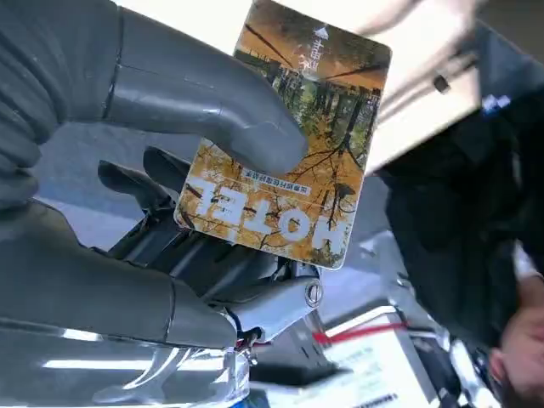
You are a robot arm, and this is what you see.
Can you tell how much farther the camera is from point <431, 100> than from point <451, 27>? No need to be exact. -> By about 10 centimetres.
Can you tell how much farther the camera is from point <303, 356> than from point <429, 101>? No need to be exact. -> By about 76 centimetres.
Can you tell how much farther the camera is from point <329, 371> than from point <326, 166>? No need to be exact. -> By about 117 centimetres.
For this image, is point <399, 87> less than 70 centimetres away from the camera? -> Yes
Between point <326, 166> and point <399, 87>, how far is it? No need to be exact. -> That's roughly 40 centimetres.
